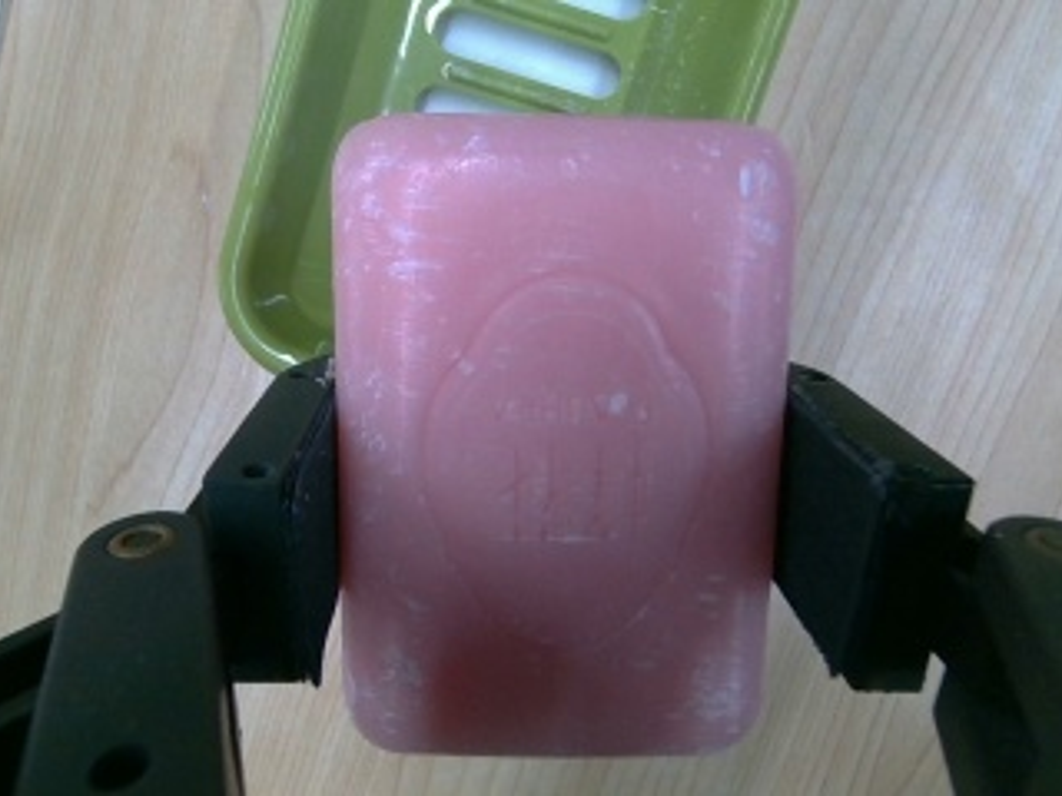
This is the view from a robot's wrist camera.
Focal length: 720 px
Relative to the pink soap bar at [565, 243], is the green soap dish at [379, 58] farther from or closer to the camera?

Farther.

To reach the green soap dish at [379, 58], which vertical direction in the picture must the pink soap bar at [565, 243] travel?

Up.

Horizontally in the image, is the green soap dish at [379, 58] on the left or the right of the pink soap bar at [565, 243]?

Left.

